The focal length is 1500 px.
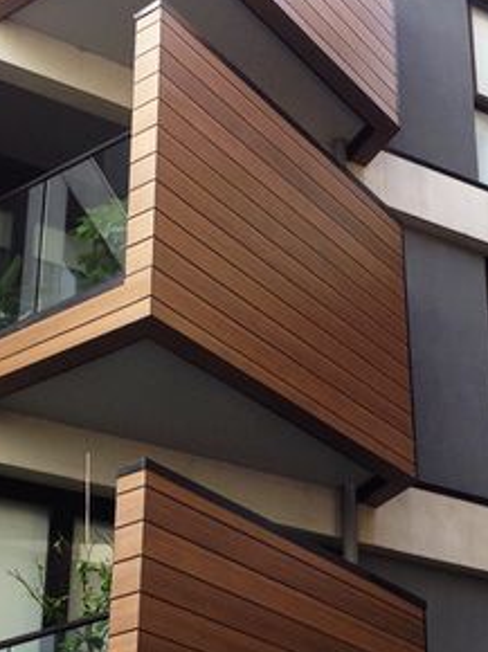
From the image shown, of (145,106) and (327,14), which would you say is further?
(327,14)

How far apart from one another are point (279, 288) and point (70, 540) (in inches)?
84.9

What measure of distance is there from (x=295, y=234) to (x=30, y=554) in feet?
9.15

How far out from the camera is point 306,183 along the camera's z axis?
34.9ft

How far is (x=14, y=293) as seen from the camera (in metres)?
9.80

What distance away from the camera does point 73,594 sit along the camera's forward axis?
9.50m

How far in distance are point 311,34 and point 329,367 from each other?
2.94 m

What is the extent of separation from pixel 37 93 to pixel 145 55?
1749mm

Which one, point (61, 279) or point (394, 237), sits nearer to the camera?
point (61, 279)

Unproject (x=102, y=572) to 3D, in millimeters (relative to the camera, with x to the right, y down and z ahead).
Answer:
(-870, 1513, 9223)

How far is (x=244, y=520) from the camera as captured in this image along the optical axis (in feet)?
28.1

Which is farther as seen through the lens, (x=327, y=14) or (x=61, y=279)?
(x=327, y=14)

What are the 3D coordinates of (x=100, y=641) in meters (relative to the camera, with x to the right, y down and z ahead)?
(-0.79, 1.74, 8.23)

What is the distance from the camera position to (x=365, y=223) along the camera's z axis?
1121 cm

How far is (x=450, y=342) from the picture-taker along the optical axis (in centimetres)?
1251

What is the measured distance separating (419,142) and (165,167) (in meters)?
4.53

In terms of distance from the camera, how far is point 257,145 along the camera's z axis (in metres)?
10.3

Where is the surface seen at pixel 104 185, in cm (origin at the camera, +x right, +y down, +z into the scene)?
(-92, -93, 1006)

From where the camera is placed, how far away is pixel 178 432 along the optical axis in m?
10.1

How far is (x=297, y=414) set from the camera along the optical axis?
988 centimetres

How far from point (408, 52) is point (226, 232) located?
4.88 meters
